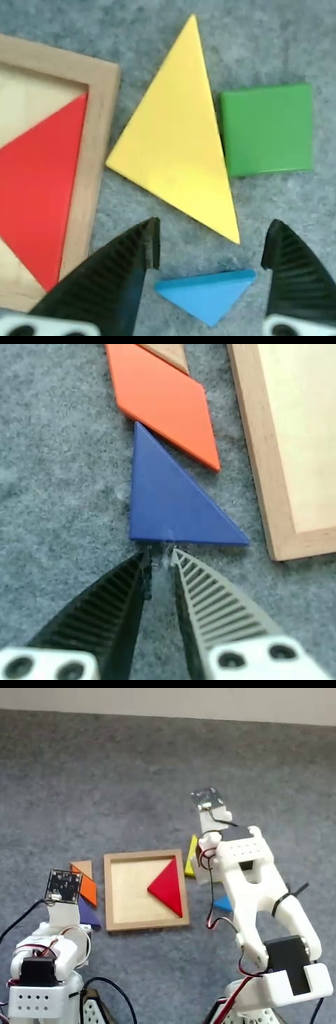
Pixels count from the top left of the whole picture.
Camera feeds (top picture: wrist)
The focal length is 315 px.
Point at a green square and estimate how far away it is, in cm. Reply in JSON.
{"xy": [266, 129], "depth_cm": 12.7}
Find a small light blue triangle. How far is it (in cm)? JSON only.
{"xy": [207, 295], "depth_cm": 14.7}
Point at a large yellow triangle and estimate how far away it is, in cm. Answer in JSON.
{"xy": [179, 155], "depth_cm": 13.0}
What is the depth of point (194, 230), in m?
0.147
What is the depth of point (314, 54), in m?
0.129
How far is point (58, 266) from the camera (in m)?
0.143
